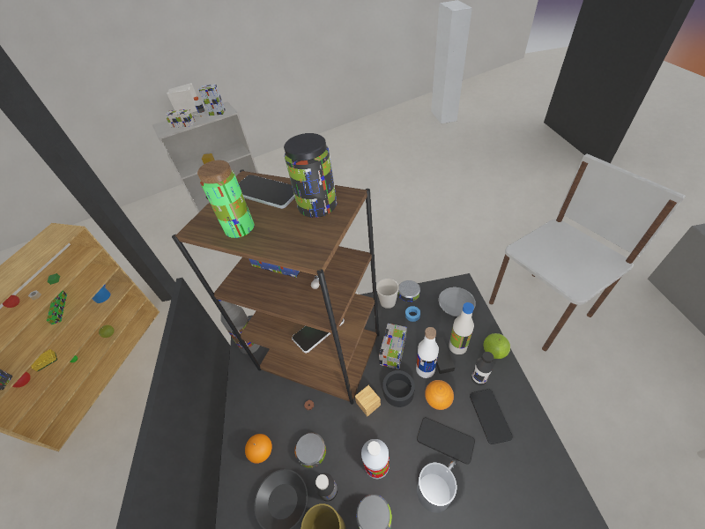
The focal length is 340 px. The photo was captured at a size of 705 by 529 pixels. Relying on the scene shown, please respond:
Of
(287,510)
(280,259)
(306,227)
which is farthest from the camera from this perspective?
(287,510)

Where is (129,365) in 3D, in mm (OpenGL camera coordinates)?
(-1331, -601, -2042)

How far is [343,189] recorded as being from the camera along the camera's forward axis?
0.774m

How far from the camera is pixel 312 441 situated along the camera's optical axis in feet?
3.177

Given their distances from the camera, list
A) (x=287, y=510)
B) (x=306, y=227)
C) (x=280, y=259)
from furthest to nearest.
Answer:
(x=287, y=510), (x=306, y=227), (x=280, y=259)

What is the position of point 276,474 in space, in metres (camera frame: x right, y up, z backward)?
(-0.208, -0.573, -0.934)

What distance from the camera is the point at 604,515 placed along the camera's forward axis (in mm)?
1378

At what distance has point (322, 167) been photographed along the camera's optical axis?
636 mm

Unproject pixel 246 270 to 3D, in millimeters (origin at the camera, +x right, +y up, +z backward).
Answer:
(-283, -15, -913)

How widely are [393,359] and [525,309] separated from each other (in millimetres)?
1327

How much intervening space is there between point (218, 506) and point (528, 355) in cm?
162.2

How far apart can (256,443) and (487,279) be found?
5.804 feet

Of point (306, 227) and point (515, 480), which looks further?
point (515, 480)

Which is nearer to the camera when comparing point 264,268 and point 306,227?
point 306,227

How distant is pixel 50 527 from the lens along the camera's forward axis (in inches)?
59.93

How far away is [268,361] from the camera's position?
117.1 centimetres

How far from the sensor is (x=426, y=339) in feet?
3.165

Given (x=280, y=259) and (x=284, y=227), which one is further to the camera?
(x=284, y=227)

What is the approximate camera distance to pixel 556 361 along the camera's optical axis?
1823 mm

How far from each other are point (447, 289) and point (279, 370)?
669 mm

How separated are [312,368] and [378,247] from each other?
1495 mm

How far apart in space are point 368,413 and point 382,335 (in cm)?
27.8

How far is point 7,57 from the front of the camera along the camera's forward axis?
137.3 cm
